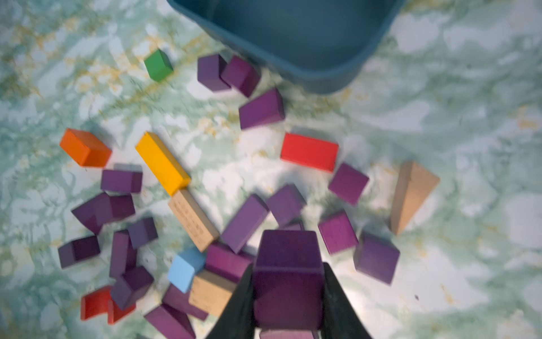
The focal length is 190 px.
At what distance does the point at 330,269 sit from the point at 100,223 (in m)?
0.305

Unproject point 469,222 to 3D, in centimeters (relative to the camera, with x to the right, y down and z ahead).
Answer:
(17.8, 5.1, 17.9)

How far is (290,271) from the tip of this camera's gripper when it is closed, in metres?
0.027

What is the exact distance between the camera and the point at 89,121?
0.979 ft

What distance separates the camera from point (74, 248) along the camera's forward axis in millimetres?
256

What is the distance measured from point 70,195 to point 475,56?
554 mm

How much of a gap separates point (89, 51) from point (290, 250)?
44.3cm

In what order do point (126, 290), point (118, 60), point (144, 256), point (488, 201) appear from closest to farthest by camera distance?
point (488, 201) < point (126, 290) < point (144, 256) < point (118, 60)

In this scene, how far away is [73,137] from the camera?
0.266 meters

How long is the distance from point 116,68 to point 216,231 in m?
0.287

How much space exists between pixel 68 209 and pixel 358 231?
0.424m

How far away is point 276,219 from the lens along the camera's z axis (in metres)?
0.192

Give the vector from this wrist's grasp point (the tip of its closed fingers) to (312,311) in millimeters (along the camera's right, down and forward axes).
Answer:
(10, -3, -29)

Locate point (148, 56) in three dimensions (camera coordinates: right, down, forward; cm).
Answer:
(-20.0, -15.3, 28.2)

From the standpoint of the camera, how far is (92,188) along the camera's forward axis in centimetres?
28.6

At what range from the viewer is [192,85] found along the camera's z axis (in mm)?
261

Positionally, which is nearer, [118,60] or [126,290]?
[126,290]

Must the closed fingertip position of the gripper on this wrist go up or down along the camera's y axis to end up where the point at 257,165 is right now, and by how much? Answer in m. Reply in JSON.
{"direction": "up", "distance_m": 0.051}

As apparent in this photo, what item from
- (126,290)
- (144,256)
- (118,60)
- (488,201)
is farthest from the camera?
(118,60)

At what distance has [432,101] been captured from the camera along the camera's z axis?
0.194 m

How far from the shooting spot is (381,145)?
0.202m

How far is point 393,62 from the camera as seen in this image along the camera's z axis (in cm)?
20.5

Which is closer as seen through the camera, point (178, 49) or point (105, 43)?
point (178, 49)

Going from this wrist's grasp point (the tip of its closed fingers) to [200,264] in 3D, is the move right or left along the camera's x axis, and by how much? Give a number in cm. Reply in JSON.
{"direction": "left", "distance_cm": 9.4}

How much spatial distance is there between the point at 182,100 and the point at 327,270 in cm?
27.3

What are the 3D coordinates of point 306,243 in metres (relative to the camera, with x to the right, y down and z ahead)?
(0.011, 0.033, 0.085)

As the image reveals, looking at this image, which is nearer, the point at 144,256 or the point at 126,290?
the point at 126,290
